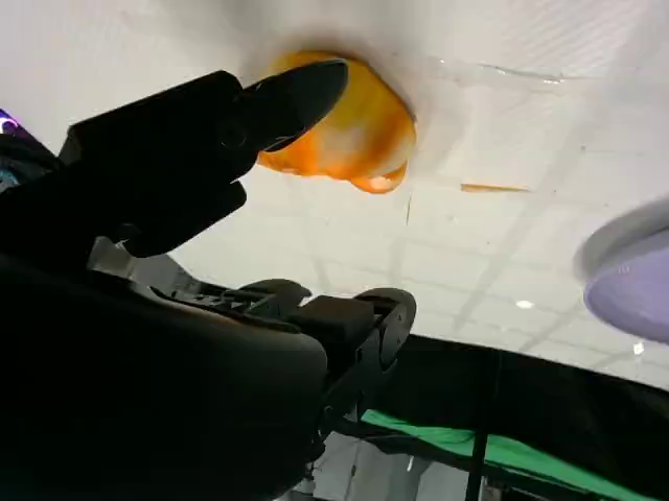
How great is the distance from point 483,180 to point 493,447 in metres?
0.81

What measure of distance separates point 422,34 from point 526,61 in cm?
4.7

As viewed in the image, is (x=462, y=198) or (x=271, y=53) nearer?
(x=271, y=53)

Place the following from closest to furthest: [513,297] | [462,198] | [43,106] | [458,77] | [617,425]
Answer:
[458,77] < [462,198] < [43,106] < [513,297] < [617,425]

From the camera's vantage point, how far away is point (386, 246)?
15.03 inches

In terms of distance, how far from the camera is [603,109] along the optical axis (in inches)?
7.41

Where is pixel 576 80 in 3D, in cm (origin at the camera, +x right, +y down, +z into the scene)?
(10.7, -7.7, 18.0)

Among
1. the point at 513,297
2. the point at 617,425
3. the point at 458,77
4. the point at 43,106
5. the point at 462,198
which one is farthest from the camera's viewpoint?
the point at 617,425

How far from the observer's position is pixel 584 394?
0.86 metres

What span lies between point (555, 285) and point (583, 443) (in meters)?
0.66

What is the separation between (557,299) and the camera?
37.8 cm

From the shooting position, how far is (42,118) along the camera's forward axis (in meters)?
0.35

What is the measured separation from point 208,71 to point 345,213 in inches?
6.05

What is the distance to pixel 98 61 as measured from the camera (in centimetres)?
26.1

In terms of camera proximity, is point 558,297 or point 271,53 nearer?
point 271,53

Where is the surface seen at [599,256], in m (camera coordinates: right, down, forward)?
(0.192, 0.001, 0.295)

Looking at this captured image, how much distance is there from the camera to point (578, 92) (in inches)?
7.27

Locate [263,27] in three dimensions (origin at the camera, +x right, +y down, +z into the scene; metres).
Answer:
(-0.035, -0.114, 0.203)

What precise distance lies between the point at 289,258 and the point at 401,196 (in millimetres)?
216

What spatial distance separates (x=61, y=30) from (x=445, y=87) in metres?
0.23

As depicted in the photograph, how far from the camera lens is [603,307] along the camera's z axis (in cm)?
31.8

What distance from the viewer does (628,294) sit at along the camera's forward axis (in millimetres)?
309

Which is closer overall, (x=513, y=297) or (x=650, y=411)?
(x=513, y=297)
